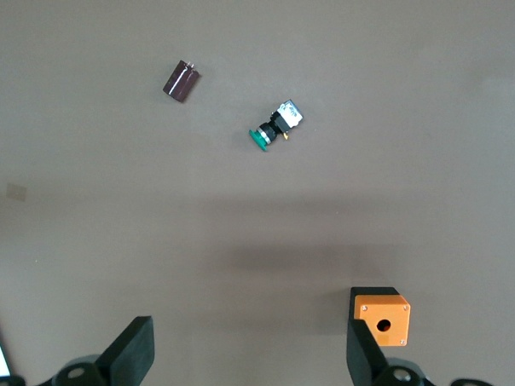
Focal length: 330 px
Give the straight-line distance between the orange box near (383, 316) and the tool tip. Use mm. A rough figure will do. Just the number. 399
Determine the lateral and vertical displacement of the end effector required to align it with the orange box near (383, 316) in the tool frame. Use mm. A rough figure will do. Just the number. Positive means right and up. 180, -149
